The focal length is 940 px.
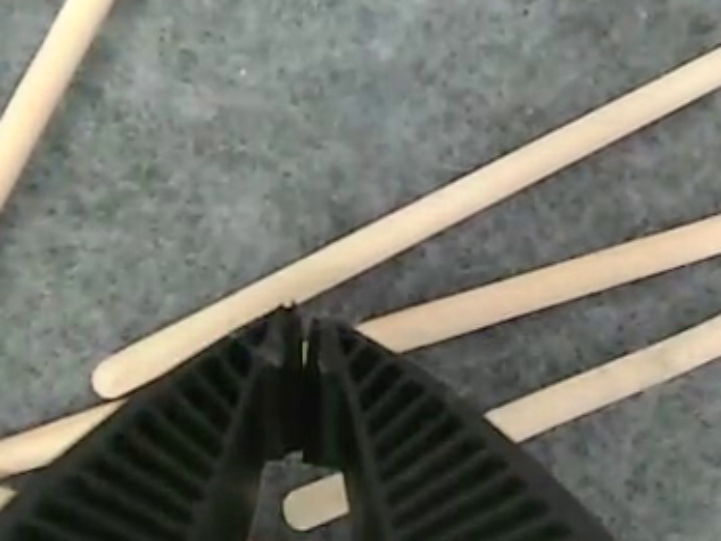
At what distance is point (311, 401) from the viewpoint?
124 mm

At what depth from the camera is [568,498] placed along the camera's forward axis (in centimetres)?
9.4

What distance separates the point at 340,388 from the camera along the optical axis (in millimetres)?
114

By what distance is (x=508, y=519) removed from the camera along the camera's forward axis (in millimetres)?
93

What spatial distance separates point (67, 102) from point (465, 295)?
0.067 m

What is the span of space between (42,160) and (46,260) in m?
0.015

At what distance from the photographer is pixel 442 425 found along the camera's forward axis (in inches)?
4.17

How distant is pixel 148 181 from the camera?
142mm

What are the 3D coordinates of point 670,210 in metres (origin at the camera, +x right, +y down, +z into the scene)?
(0.050, -0.010, 0.153)

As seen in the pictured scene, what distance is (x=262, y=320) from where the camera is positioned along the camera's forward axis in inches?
4.99

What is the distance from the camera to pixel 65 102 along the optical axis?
14.1cm

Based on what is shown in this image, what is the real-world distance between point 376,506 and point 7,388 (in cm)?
6.8

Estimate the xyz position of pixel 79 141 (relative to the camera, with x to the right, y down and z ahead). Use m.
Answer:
(-0.042, -0.019, 0.141)

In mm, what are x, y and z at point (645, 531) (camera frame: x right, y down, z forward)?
(44, 40, 150)

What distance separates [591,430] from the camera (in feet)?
0.490

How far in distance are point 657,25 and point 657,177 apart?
0.025 m

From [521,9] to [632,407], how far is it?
0.216 ft

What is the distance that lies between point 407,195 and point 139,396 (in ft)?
0.187
